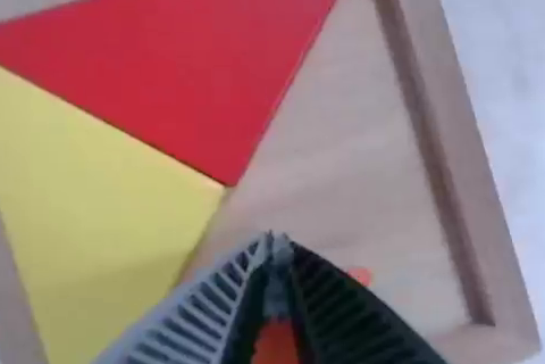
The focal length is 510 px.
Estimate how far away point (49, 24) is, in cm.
11.3
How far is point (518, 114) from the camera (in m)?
0.131
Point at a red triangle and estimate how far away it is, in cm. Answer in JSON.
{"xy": [185, 59], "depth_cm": 11.5}
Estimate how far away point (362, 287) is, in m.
0.102
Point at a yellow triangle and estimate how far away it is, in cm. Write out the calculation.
Location: (105, 215)
Endpoints: (2, 217), (176, 161)
Size in the image = √((176 − 2)² + (217 − 161)²) = 183 px
True size ≈ 4.0 cm
Distance = focal length × true size ÷ size in the image = 510 × 4.0 ÷ 183 = 11.1 cm
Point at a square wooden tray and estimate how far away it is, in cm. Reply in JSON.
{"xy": [369, 167], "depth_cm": 12.6}
